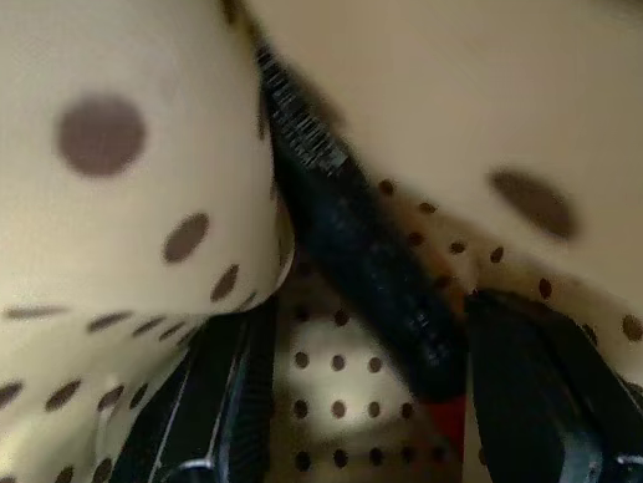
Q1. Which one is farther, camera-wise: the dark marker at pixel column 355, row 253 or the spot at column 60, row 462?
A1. dark marker at pixel column 355, row 253

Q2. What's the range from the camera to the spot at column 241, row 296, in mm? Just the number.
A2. 73

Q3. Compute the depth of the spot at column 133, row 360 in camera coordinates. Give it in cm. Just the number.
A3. 6.9

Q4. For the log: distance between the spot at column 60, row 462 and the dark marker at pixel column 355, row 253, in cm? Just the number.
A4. 5.8

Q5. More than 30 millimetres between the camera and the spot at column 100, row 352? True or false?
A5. True.

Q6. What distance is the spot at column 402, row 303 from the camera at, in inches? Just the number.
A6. 3.8

